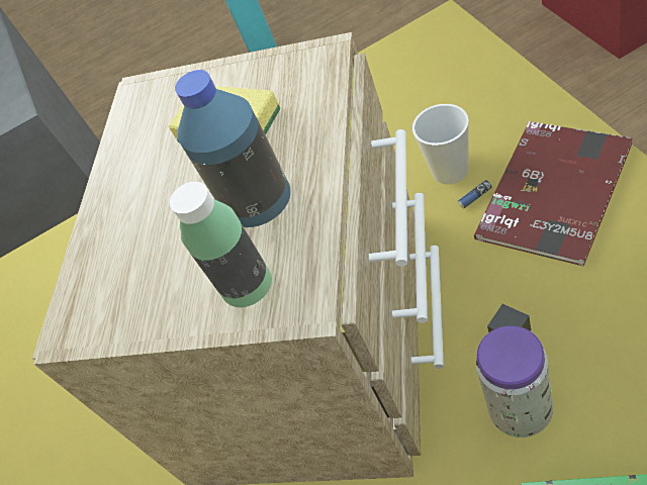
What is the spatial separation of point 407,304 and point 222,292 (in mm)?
318

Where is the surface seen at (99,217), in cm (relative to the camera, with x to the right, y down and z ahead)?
(-22.3, -2.5, 75.6)

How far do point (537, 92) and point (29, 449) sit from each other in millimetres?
879

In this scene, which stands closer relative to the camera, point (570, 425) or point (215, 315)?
point (215, 315)

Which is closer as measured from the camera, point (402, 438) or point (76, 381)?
point (76, 381)

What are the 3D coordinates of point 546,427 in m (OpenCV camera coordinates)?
(0.246, 0.205, 0.835)

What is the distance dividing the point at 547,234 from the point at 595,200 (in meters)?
0.080

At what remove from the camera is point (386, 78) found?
1.246 meters

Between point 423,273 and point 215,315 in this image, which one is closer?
point 215,315

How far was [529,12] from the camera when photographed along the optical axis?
2.596 m

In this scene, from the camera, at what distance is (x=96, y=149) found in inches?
79.61

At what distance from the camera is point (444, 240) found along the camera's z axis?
1021 mm

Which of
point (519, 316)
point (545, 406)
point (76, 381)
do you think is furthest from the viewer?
point (519, 316)

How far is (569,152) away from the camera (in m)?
1.036

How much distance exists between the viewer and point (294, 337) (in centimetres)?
60.5

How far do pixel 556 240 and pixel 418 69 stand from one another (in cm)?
42.0

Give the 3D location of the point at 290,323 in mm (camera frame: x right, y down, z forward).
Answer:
(-27, 66, 615)

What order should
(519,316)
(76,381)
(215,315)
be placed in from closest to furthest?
(215,315)
(76,381)
(519,316)

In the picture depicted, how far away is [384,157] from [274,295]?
28.5 cm

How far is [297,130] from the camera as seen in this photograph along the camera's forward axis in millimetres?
748

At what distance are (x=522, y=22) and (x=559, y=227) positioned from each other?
180.4 cm

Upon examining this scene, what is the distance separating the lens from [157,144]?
797mm

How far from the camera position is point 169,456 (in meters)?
0.834
